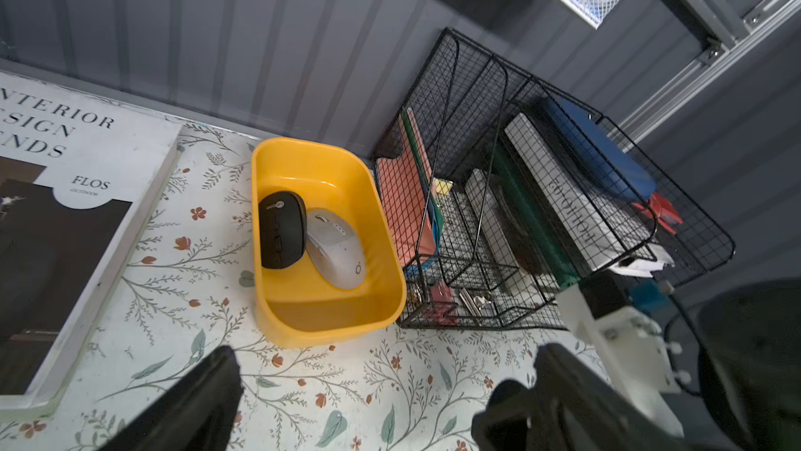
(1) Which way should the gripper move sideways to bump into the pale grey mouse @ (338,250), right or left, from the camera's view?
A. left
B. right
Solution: A
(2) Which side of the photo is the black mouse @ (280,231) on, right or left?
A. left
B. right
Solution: A
